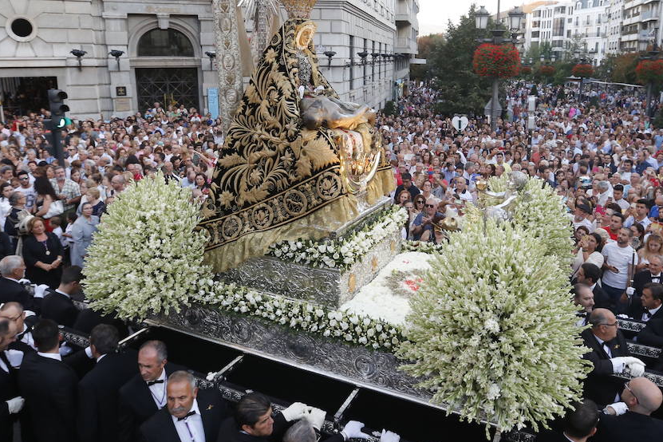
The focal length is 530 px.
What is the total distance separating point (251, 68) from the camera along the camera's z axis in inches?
253

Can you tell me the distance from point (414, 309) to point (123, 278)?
10.4 feet

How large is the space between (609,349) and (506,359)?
1.83 metres

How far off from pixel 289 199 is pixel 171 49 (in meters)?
22.2

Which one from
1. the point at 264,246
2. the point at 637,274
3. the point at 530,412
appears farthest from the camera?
the point at 637,274

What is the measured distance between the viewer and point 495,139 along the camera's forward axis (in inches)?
722

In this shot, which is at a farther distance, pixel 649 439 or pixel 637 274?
pixel 637 274

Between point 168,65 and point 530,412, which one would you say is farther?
point 168,65

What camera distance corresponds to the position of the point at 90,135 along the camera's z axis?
18.2 meters

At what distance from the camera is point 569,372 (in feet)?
13.7

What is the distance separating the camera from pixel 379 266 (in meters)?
6.78

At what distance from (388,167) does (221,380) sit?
342cm

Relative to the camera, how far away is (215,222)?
6.20 metres

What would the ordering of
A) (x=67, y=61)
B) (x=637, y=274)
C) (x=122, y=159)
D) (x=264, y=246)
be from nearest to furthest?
(x=264, y=246)
(x=637, y=274)
(x=122, y=159)
(x=67, y=61)

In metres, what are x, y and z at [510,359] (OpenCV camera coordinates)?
(1.44, 1.10, 4.27)

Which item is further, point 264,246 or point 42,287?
point 42,287

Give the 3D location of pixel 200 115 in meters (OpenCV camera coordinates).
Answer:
(-6.27, -5.16, 25.72)

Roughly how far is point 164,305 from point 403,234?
11.7 feet

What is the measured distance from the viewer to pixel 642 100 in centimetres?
4616

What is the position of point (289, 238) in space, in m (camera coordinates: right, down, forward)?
(-0.44, 0.18, 5.80)

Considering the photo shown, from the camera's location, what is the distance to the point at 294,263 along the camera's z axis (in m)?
5.78

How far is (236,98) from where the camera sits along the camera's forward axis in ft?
21.9

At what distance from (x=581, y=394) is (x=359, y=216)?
9.39ft
